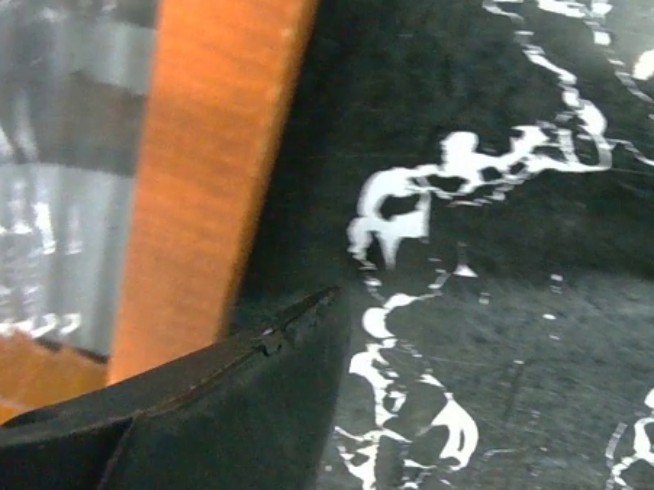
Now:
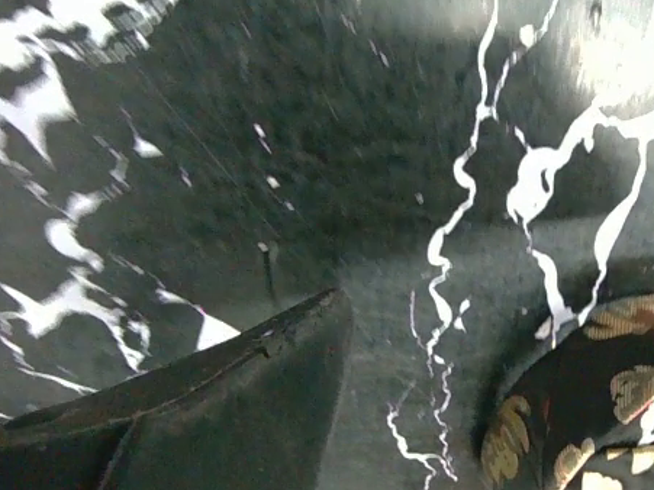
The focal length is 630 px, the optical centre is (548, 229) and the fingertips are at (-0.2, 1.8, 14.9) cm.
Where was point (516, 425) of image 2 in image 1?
out of view
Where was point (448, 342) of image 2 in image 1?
[634, 470]
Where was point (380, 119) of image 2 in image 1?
out of view
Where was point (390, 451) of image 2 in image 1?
out of view
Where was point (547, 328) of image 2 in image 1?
out of view
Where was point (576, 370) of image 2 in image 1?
out of view
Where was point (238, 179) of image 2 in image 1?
[523, 308]
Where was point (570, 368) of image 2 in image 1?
out of view
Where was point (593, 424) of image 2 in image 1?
out of view
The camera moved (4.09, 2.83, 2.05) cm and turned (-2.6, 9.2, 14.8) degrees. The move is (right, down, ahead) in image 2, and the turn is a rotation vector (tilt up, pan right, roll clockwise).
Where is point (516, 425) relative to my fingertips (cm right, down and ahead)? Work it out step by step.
In image 1: out of view, so can't triangulate
Estimated depth ≈ 18.6 cm
Right of the camera = (x - centre x) * depth / focal length = (516 - 548) * 18.6 / 630 = -0.9 cm
Down from the camera = (y - centre y) * depth / focal length = (425 - 229) * 18.6 / 630 = 5.8 cm
From the fingertips = (right, down, depth) - fingertips = (-0.9, 5.8, 18.6) - (-0.2, 1.8, 14.9) = (-0.7, 4.0, 3.7) cm
Would the fingertips close on that exact spot? no
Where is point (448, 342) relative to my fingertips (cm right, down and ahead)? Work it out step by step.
In image 1: (634, 470)
Lens distortion: small
Without the rotation = (634, 470) rotated by (2.6, -9.2, -14.8) degrees = (586, 418)
Disparity in x = 586 - 448 = 138 px
Pixels from centre = 586 - 548 = 38 px
Depth = (focal length * move right - pixels from centre * move ahead) / disparity = (630 * 4.09 - 38 * 2.05) / 138 = (2576.7 - 77.9) / 138 = 2498.8 / 138 = 18.1 cm
Right of the camera = (x - centre x) * depth / focal length = (448 - 548) * 18.1 / 630 = -2.9 cm
Down from the camera = (y - centre y) * depth / focal length = (342 - 229) * 18.1 / 630 = 3.2 cm
From the fingertips = (right, down, depth) - fingertips = (-2.9, 3.2, 18.1) - (-0.2, 1.8, 14.9) = (-2.7, 1.4, 3.2) cm
Would the fingertips close on that exact spot? no
